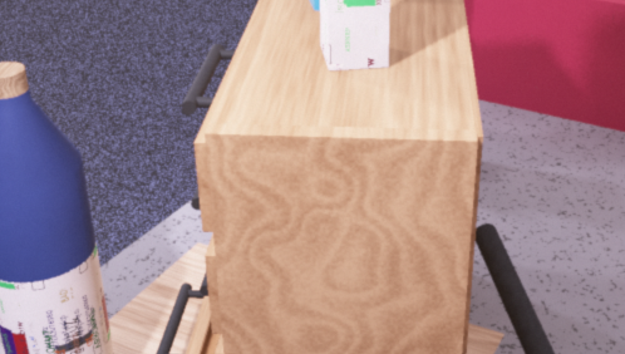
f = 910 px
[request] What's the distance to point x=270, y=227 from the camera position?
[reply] I'd estimate 54.7cm.
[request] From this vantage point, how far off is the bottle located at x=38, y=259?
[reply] Maybe 70.3cm.
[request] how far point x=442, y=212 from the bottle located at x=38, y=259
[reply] Looks like 33.2cm.
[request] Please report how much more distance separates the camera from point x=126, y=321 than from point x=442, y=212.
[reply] Around 38.3cm, I think.
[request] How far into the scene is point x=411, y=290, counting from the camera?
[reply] About 56.0cm.
